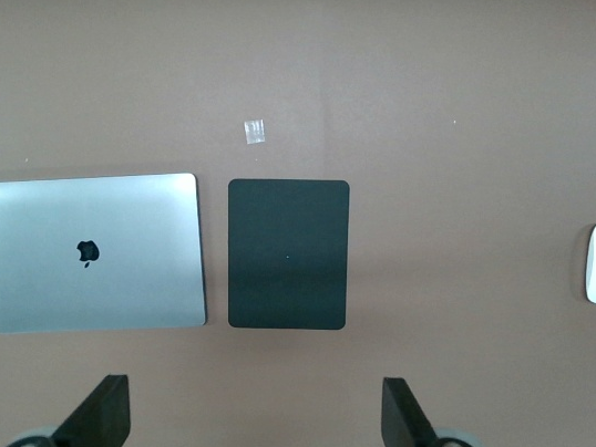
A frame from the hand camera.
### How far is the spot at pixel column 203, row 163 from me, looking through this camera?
57.6 cm

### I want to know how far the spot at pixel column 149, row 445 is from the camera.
61.8 cm

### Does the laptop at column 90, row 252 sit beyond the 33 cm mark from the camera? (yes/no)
yes

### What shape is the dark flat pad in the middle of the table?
It is a rectangle with rounded corners.

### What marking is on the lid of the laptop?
A black apple logo

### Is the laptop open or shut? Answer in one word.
Shut

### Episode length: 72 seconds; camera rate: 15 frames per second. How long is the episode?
72 seconds

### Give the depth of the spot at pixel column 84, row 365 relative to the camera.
60.4 cm

